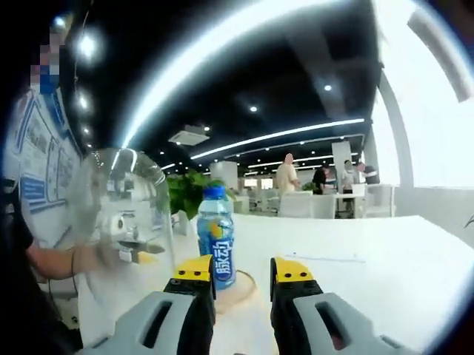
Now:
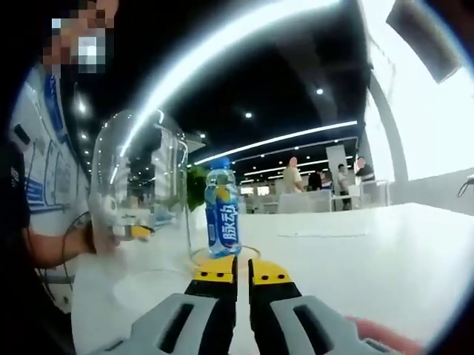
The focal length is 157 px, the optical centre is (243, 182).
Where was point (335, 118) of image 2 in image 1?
[342, 115]
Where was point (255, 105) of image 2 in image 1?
[260, 99]
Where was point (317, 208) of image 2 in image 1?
[320, 212]
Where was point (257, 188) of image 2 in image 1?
[261, 181]
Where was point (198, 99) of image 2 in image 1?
[201, 92]
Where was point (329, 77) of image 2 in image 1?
[338, 73]
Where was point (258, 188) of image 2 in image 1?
[262, 181]
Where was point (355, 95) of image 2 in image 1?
[364, 93]
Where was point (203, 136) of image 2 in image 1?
[207, 129]
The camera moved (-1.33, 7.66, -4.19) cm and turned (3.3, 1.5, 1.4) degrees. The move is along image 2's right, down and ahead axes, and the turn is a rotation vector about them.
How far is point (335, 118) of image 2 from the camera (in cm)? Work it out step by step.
Same point in image 1: (342, 115)
Lens distortion: too large to triangulate
Depth ~ 318.9 cm
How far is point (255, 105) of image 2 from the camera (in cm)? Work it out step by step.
Same point in image 1: (260, 99)
Lens distortion: too large to triangulate
Depth ~ 292.1 cm
